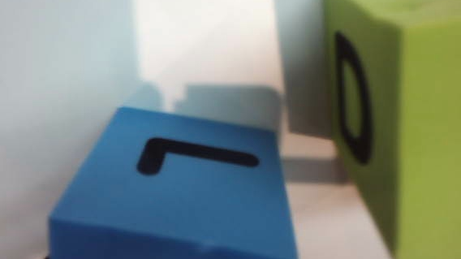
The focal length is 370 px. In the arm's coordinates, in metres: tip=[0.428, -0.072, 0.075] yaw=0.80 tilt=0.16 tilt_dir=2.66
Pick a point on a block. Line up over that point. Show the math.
Block: at (174, 203)
Going straight down, the gripper lands at: (186, 169)
Error right in the image ≈ 0.003 m
Error up in the image ≈ 0.021 m (measured parallel to the ground, though from here the point appears below the landing spot)
Image right, in the arm's axes = (cos(yaw), sin(yaw)) = (cos(0.80), sin(0.80)) = (0.697, 0.717)
Image up, in the arm's axes = (-sin(yaw), cos(yaw)) = (-0.717, 0.697)
Move = error right · image right + error up · image up = 0.003 · (0.697, 0.717) + 0.021 · (-0.717, 0.697) = (-0.013, 0.017) m
Target = tip + move = (0.428, -0.072) + (-0.013, 0.017) = (0.415, -0.055) m
Length of the move = √((-0.013)² + 0.017²) = 0.021 m
Lined up before the move (within 0.02 m)? 0.021 ≥ 0.02, so no
